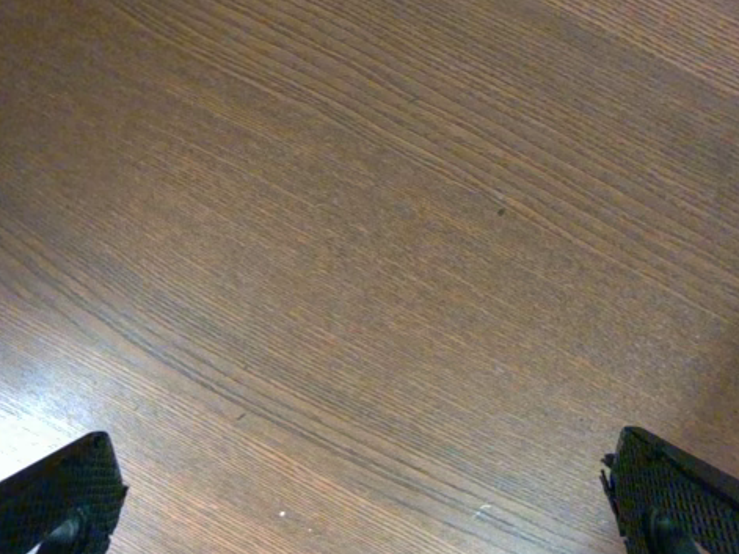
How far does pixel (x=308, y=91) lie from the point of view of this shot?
Around 11.0 in.
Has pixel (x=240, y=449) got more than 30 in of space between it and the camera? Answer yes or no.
No.
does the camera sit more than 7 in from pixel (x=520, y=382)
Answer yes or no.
Yes.
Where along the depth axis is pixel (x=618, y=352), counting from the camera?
Around 10.6 in.
